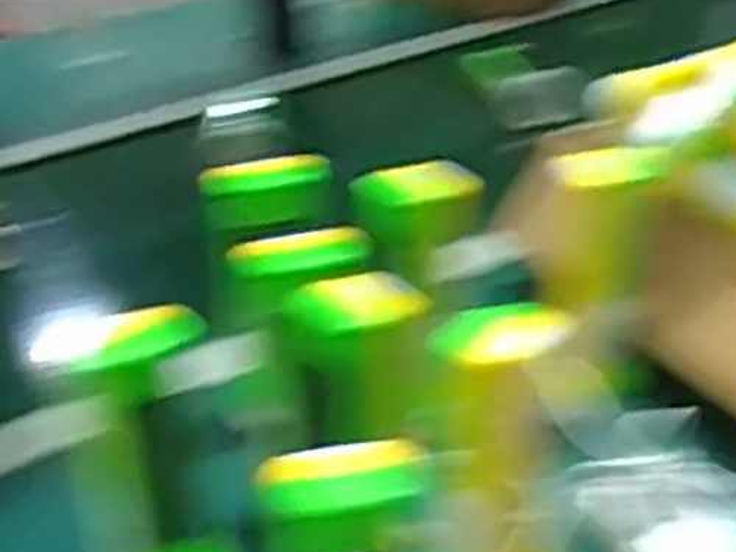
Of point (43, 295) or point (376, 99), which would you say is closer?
point (43, 295)

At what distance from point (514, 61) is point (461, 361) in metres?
0.824

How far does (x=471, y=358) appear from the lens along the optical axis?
41.4 centimetres

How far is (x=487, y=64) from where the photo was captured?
3.766 ft

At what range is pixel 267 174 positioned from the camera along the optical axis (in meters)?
0.533

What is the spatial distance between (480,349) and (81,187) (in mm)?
604

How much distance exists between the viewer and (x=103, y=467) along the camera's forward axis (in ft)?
1.597

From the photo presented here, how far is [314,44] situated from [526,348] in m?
1.065

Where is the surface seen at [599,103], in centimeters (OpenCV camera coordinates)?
(16.5, -12.2, 70.6)

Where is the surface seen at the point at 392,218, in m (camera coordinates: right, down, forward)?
(0.013, -0.032, 0.549)

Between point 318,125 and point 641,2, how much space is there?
748mm

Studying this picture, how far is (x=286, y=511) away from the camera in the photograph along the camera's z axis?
0.341 metres

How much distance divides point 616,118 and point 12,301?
1.738 ft

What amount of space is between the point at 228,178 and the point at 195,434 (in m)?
0.168

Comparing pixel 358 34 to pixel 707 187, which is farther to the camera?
pixel 358 34

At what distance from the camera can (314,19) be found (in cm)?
144.4

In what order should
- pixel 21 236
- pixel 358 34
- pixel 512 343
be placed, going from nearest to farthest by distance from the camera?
pixel 512 343 → pixel 21 236 → pixel 358 34

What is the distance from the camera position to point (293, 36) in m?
1.380

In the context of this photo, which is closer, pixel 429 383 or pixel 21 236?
pixel 429 383

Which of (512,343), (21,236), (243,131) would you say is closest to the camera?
(512,343)

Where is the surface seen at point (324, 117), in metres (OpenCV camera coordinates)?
(-0.045, -0.165, 1.035)

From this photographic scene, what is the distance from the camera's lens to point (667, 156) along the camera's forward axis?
0.579m

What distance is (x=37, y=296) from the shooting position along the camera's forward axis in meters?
0.892
